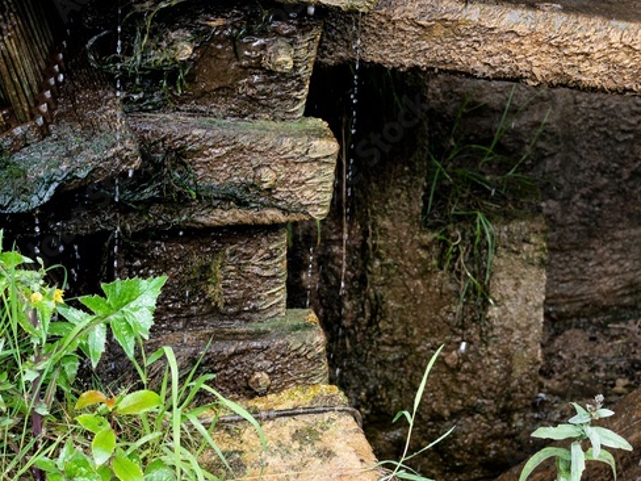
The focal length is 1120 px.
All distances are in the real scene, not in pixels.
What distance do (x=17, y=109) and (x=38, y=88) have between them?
68 mm

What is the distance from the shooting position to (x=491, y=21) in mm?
2428

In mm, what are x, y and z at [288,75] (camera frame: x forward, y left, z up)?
(2307, 67, 341)

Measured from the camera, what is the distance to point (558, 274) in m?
3.82

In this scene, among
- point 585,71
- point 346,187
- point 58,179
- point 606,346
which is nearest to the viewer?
point 58,179

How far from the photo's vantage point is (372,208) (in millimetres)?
3283

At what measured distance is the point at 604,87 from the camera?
2.56 metres

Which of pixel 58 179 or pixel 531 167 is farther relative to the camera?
pixel 531 167

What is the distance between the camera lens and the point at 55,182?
80.2 inches

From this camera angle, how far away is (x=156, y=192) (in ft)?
7.34

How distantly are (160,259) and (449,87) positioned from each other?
1.42 metres

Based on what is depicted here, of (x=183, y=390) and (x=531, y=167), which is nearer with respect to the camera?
(x=183, y=390)

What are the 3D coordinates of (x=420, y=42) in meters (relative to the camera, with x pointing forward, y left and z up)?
(2.44, -0.22, 0.43)

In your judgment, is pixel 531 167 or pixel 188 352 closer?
pixel 188 352

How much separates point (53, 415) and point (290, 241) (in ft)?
4.30

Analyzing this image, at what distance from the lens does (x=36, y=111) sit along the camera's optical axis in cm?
216

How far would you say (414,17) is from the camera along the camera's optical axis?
7.90ft

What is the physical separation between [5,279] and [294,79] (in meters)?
0.77

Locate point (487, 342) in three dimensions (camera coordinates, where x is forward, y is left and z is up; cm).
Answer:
(340, -49, -30)

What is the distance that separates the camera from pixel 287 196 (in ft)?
7.66

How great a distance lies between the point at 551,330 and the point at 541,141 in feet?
2.24

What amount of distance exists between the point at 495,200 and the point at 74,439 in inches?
70.1

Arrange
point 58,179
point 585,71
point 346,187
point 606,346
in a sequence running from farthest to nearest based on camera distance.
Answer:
1. point 606,346
2. point 346,187
3. point 585,71
4. point 58,179
